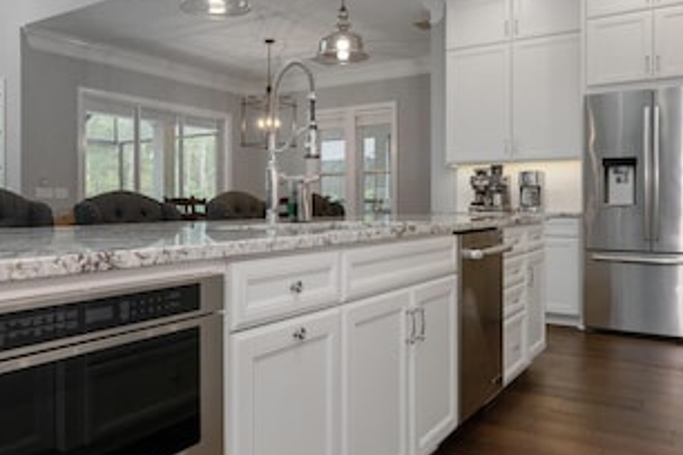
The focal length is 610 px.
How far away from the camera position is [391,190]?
8.30 m

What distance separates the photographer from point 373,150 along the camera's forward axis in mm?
8413

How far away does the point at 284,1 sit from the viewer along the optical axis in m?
5.75

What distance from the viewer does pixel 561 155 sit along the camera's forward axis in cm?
491

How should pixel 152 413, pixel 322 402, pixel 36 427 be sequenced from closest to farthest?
pixel 36 427 → pixel 152 413 → pixel 322 402

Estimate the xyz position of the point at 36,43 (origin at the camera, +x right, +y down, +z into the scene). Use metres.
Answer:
(-3.27, -1.96, 6.18)

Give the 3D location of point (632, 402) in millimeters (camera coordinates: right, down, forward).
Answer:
(1335, 818, 2976)

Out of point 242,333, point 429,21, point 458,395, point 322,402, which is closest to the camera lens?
point 242,333

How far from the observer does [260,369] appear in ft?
4.14

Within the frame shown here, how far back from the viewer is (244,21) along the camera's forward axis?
6.24 m

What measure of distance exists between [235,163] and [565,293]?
5504 millimetres

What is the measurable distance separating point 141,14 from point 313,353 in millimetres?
5349

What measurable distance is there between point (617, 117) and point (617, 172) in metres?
0.39

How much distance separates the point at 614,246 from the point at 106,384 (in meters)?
4.14

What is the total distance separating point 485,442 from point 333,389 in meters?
1.19

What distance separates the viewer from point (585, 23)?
4.58 meters

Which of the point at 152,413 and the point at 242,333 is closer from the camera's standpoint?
the point at 152,413

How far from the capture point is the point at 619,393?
3.11 m

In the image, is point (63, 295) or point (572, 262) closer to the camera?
point (63, 295)

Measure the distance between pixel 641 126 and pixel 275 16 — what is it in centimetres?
362

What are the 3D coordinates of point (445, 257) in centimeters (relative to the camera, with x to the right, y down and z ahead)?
(35, 11, 218)

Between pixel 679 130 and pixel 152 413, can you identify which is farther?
pixel 679 130

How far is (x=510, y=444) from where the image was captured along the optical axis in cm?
244
